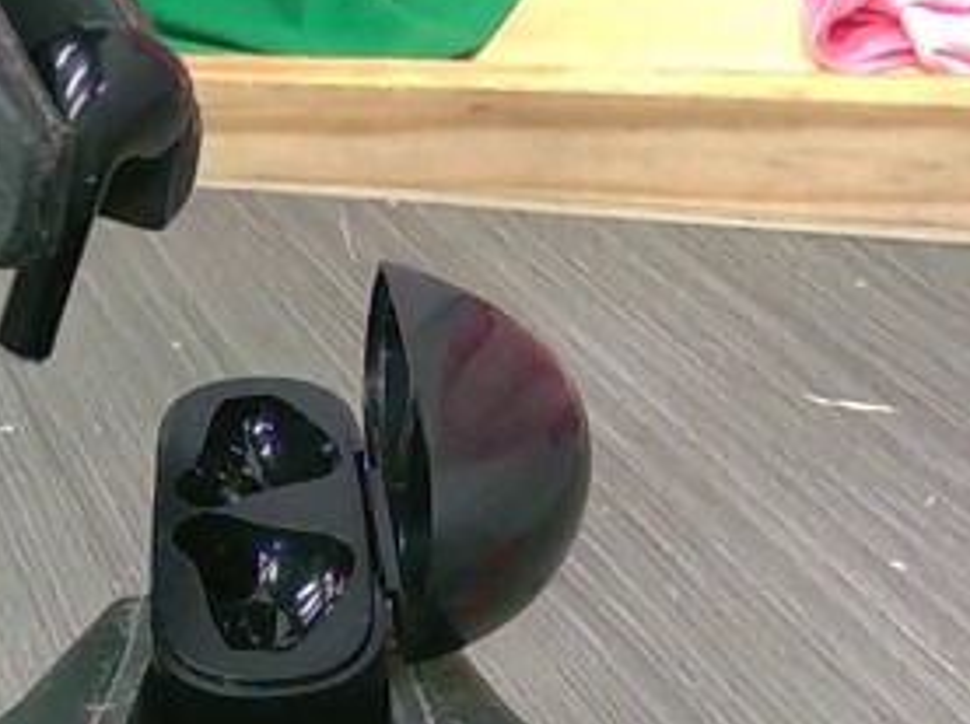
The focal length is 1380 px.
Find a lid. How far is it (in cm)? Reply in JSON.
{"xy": [474, 421], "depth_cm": 11.5}
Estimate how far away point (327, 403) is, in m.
0.139
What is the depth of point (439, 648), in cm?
11.8
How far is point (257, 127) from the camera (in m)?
0.517
